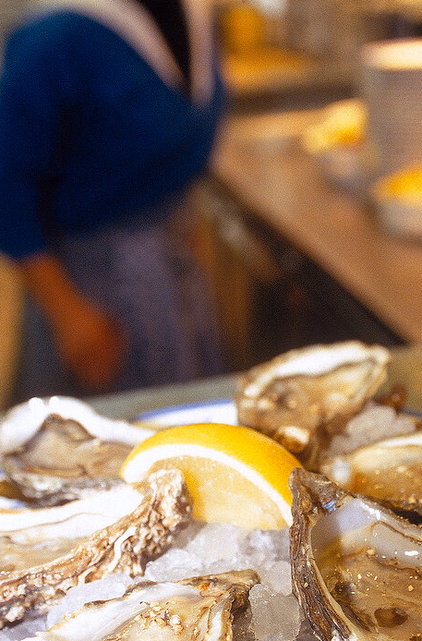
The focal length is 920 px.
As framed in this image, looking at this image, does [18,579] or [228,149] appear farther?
[228,149]

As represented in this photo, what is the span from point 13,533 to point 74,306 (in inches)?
56.5

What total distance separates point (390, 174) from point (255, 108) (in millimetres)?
1282

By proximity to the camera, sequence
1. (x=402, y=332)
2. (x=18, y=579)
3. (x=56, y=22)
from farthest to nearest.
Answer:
(x=56, y=22), (x=402, y=332), (x=18, y=579)

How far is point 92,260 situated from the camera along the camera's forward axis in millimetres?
2102

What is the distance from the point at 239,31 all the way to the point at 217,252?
6.07 feet

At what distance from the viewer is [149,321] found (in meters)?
2.14

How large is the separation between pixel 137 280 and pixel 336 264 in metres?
0.55

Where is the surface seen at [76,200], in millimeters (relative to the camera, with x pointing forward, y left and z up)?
(2011, 289, 256)

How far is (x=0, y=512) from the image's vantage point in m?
0.61

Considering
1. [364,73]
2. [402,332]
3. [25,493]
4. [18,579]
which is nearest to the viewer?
[18,579]

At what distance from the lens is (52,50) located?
178cm

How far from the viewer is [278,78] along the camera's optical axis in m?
3.40

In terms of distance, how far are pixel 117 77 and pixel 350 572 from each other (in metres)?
1.50

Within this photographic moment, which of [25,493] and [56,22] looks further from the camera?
[56,22]

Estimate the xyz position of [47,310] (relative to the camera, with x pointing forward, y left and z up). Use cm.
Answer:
(205, 36, 2)

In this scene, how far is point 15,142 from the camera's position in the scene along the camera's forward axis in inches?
72.8

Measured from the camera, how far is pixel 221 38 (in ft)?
13.8

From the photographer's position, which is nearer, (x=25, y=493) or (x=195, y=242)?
(x=25, y=493)

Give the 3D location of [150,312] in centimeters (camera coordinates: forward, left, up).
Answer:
(213, 14, 2)

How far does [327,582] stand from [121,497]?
0.15 m

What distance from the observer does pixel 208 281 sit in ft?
7.56

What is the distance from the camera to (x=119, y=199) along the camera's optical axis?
205 centimetres
